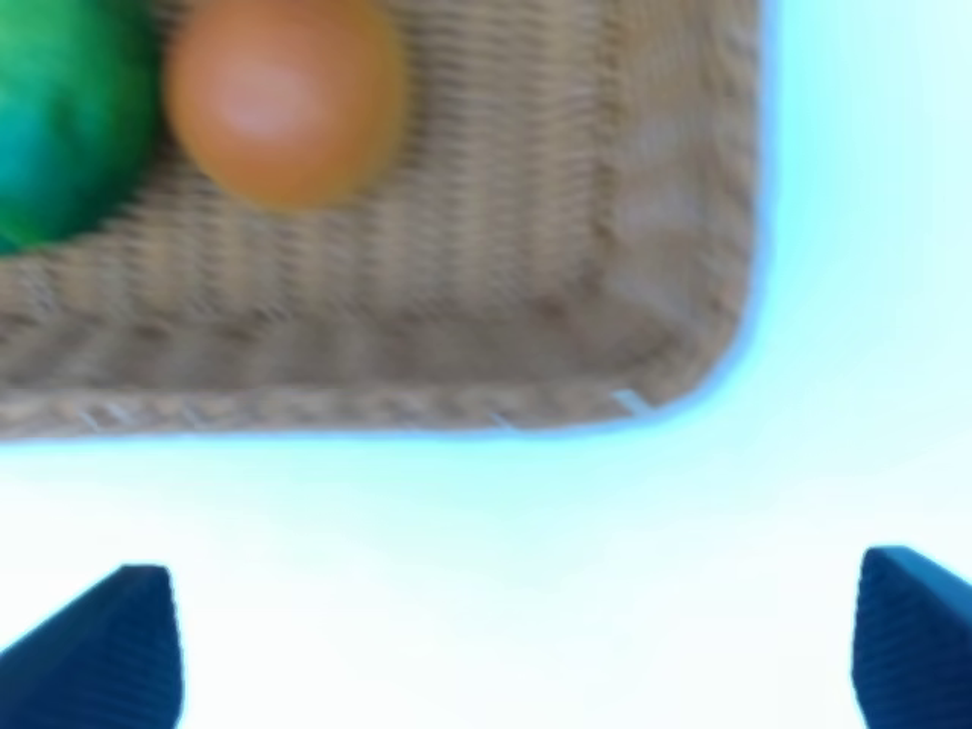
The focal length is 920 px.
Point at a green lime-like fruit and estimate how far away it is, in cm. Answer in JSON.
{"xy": [79, 59], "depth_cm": 24.4}
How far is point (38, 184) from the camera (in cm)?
24.6
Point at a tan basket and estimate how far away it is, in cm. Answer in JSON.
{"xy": [544, 272], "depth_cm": 30.5}
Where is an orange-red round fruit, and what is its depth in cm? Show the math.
Location: (289, 90)
Edges: (167, 105), (407, 105)
Size in pixels = 407 - 167 = 240 px
Actual size: about 6.7 cm
Depth = focal length * actual size / size in pixels = 920 * 6.7 / 240 = 25.7 cm
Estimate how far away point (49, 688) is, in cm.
8.9
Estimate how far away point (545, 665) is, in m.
0.321
